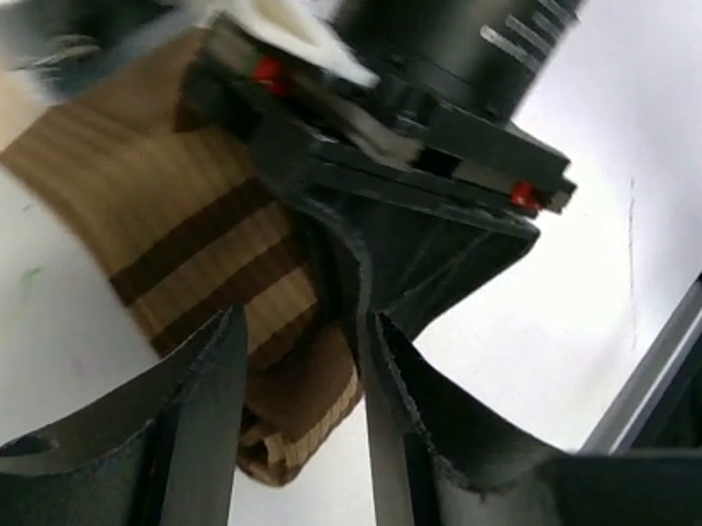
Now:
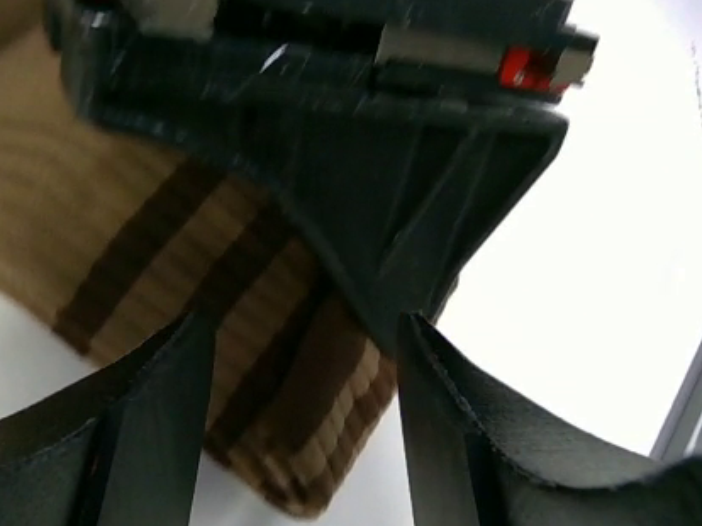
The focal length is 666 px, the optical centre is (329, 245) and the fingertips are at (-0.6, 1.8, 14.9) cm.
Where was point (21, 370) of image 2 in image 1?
[83, 313]
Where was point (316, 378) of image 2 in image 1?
[316, 387]
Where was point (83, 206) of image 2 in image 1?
[161, 197]
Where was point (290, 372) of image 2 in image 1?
[283, 365]
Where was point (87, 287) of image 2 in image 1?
[146, 258]
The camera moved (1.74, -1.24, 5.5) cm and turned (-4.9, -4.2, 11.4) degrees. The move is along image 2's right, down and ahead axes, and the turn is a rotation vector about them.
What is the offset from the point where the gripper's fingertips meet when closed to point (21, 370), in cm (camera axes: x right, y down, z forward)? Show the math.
In image 1: (83, 313)
Lens distortion: small
Without the rotation = (83, 313) rotated by (4.9, 4.2, -11.4) degrees = (151, 296)
Disparity in x = 151 − 21 = 130 px
Pixels from centre = 151 − 329 = -178 px
Depth = (focal length × move right − pixels from centre × move ahead) ÷ disparity = (666 × 1.74 − (-178) × 5.5) ÷ 130 = (1158.84 − (-979)) ÷ 130 = 2137.84 ÷ 130 = 16.4 cm
Right of the camera = (x − centre x) × depth ÷ focal length = (21 − 329) × 16.4 ÷ 666 = -7.6 cm
Down from the camera = (y − centre y) × depth ÷ focal length = (370 − 245) × 16.4 ÷ 666 = 3.1 cm
From the fingertips = (right, down, depth) − fingertips = (-7.6, 3.1, 16.4) − (-0.6, 1.8, 14.9) = (-7.0, 1.3, 1.5) cm
Between the fingers? no
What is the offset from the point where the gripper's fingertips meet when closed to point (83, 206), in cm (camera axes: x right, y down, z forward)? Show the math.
In image 1: (161, 197)
Lens distortion: small
Without the rotation = (161, 197) rotated by (4.9, 4.2, -11.4) degrees = (199, 170)
Disparity in x = 199 − 83 = 116 px
Pixels from centre = 199 − 329 = -130 px
Depth = (focal length × move right − pixels from centre × move ahead) ÷ disparity = (666 × 1.74 − (-130) × 5.5) ÷ 116 = (1158.84 − (-715)) ÷ 116 = 1873.84 ÷ 116 = 16.2 cm
Right of the camera = (x − centre x) × depth ÷ focal length = (83 − 329) × 16.2 ÷ 666 = -6.0 cm
Down from the camera = (y − centre y) × depth ÷ focal length = (206 − 245) × 16.2 ÷ 666 = -0.9 cm
From the fingertips = (right, down, depth) − fingertips = (-6.0, -0.9, 16.2) − (-0.6, 1.8, 14.9) = (-5.4, -2.7, 1.3) cm
Between the fingers? no
